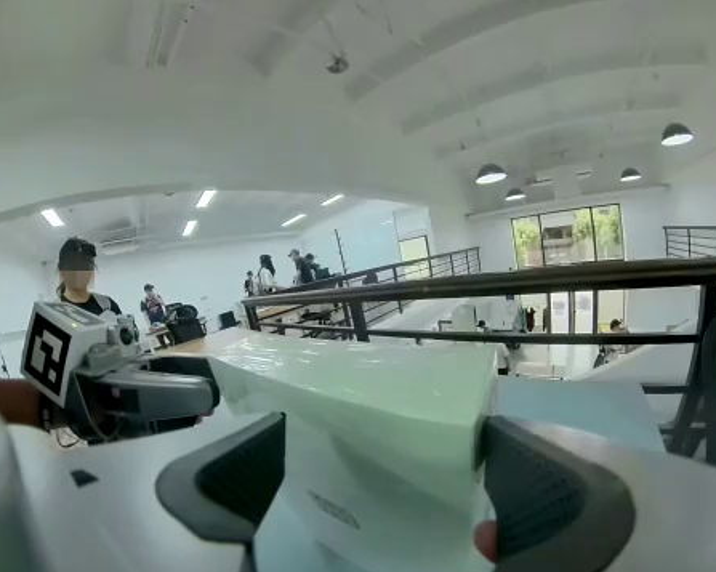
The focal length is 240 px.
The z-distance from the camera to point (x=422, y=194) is 4.9 m.
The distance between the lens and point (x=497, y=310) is 7.7 m.
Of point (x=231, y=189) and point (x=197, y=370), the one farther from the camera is point (x=231, y=189).
